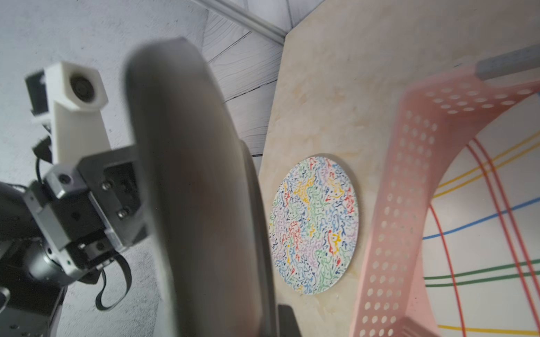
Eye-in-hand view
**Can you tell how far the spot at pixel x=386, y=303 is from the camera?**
roughly 286 millimetres

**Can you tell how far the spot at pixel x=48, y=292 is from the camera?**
roughly 201 millimetres

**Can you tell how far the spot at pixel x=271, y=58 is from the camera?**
roughly 766 millimetres

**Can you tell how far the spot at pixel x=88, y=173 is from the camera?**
roughly 146 millimetres

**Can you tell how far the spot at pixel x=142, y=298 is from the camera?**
roughly 595 millimetres

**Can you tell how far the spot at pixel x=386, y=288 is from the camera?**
roughly 285 millimetres

